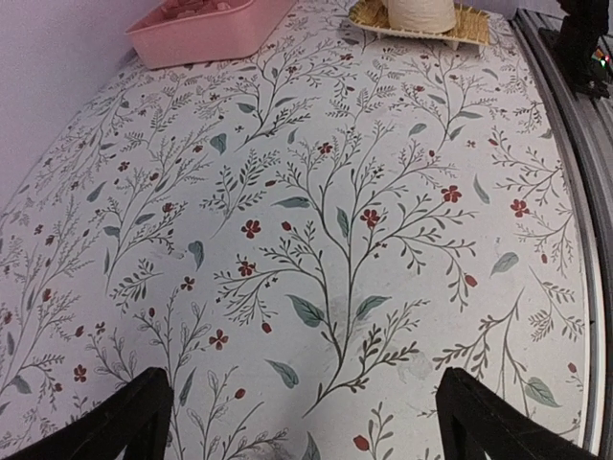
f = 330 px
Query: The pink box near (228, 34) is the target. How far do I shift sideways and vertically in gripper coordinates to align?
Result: left 4.1 in, up 6.2 in
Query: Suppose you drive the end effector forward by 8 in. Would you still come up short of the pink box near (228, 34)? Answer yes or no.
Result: yes
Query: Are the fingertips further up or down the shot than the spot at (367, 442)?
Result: up
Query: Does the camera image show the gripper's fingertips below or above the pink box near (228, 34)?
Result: below
